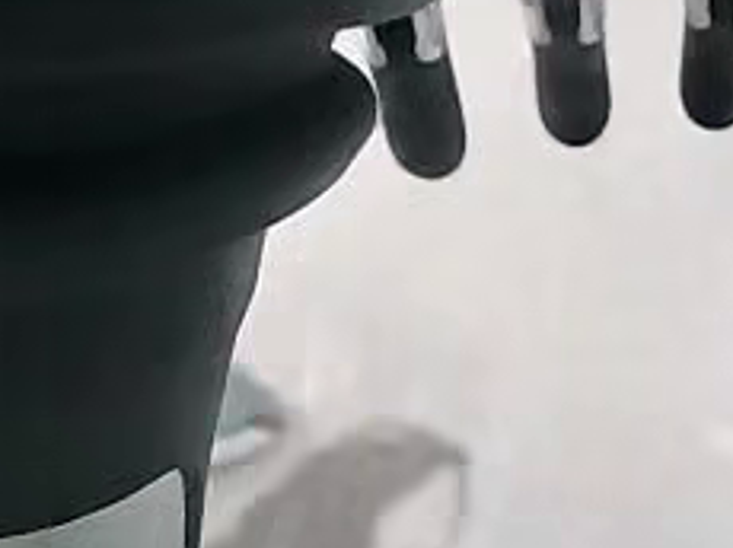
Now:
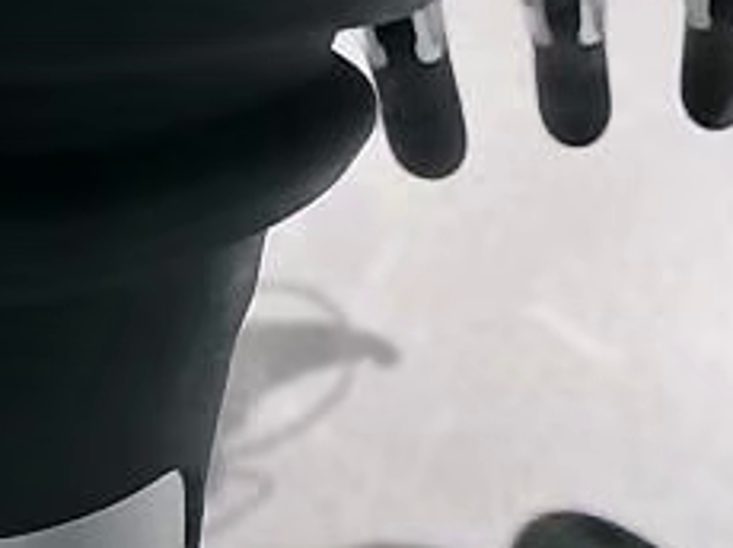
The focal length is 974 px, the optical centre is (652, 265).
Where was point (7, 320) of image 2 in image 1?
on the gripper
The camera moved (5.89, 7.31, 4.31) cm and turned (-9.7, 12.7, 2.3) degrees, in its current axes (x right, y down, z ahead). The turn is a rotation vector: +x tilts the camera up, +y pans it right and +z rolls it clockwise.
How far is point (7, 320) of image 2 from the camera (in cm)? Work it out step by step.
Match in image 1: it moves with the camera, so can't triangulate
Estimated depth ~ 4.4 cm
